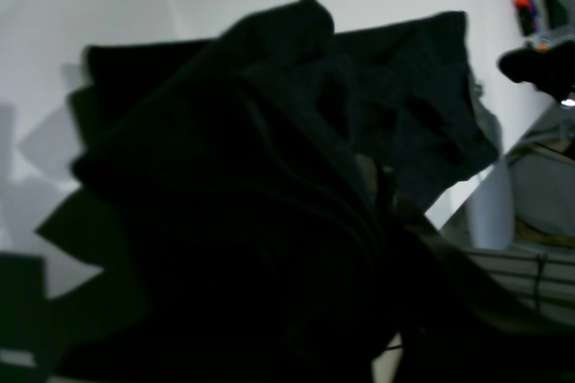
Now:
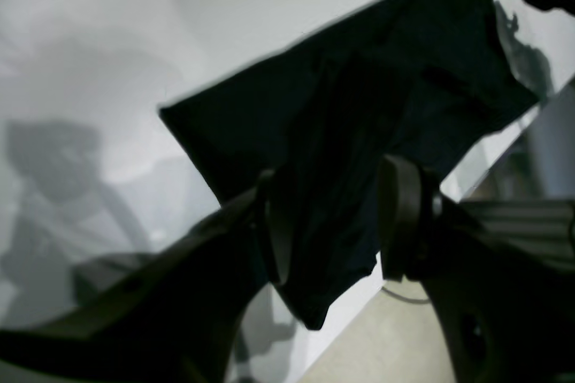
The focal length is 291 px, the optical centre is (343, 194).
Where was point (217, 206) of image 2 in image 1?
hidden
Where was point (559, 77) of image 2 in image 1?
[507, 143]
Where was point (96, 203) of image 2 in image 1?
out of view
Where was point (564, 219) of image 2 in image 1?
[528, 274]
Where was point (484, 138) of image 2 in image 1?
[455, 184]
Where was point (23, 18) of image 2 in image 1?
out of view
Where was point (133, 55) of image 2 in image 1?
out of view
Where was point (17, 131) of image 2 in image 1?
out of view
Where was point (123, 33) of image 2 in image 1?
out of view
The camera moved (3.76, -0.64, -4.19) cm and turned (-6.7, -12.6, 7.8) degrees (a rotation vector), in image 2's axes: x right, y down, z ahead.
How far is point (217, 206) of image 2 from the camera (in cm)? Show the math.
In image 1: hidden, so can't triangulate
Depth ≈ 22.7 cm
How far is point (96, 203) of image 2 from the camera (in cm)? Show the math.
In image 1: out of view, so can't triangulate
Depth ≈ 19.2 cm
